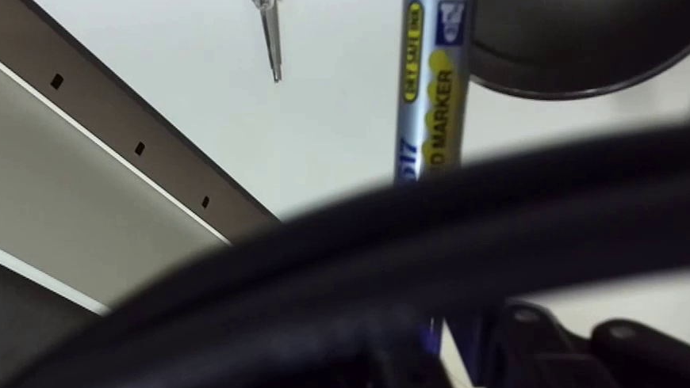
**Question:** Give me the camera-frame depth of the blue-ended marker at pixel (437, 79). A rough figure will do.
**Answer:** 0.14 metres

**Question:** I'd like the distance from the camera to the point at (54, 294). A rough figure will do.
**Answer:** 0.56 metres

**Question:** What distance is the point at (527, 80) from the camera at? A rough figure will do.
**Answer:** 0.21 metres

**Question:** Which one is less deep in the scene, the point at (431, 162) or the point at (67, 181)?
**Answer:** the point at (431, 162)

